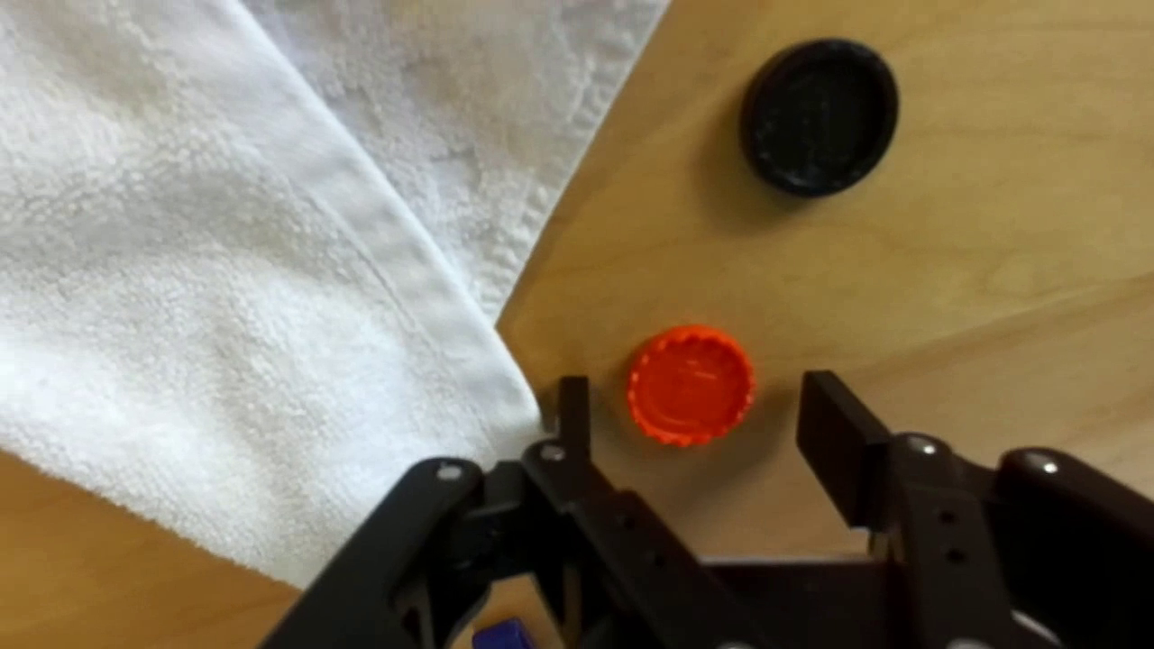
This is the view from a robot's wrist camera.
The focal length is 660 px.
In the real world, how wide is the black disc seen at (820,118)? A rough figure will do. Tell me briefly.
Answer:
The black disc seen at (820,118): about 0.03 m.
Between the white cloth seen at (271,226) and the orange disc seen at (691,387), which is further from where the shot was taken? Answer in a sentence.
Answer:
The orange disc is the farther one.
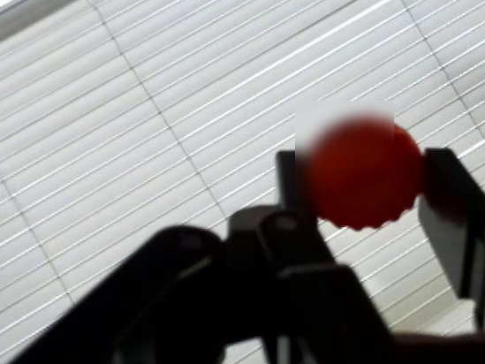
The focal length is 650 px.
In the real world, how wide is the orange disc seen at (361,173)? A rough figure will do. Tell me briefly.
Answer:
The orange disc seen at (361,173): about 0.03 m.
